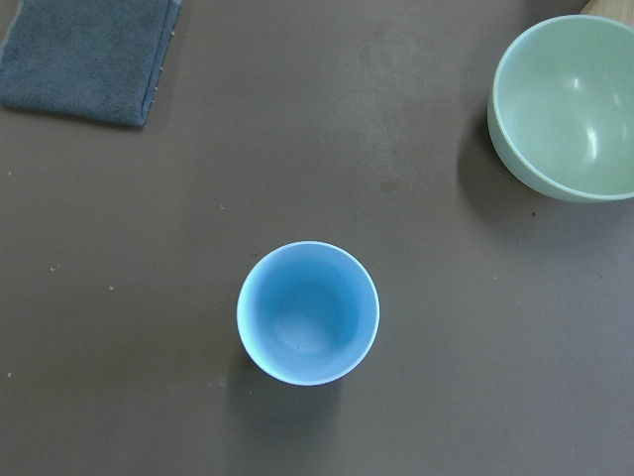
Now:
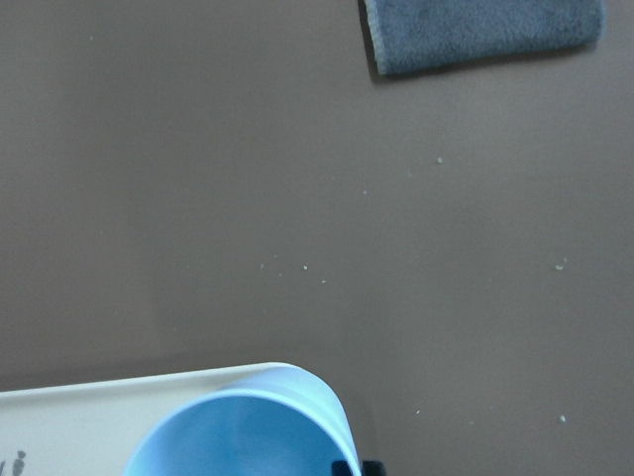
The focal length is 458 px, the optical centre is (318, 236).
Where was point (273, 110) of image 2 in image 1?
out of view
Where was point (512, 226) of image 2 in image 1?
[35, 232]
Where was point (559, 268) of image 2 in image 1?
[52, 269]
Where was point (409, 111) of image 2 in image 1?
[4, 134]
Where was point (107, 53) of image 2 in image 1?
out of view
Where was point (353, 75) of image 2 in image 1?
out of view
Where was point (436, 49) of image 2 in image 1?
[26, 97]
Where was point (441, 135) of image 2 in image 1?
[17, 156]
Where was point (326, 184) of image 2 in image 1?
out of view
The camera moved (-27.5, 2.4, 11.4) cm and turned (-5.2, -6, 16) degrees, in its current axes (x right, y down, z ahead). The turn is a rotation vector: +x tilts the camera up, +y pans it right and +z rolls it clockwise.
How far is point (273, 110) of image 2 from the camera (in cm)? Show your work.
In image 1: out of view, so can't triangulate
Depth by eye: about 27.0 cm
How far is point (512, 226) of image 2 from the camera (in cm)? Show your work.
In image 1: (35, 232)
Lens distortion: small
Corrected for the turn = (35, 232) rotated by (5.2, 6, -16) degrees = (101, 260)
Shift in x = 101 - 512 = -411 px
Pixels from centre = 101 - 318 = -217 px
Depth = (focal length * move right - pixels from centre * move ahead) / shift = (458 * (-27.5) - (-217) * 11.4) / (-411) = (-12595 - (-2473.8)) / (-411) = -10121.2 / (-411) = 24.6 cm
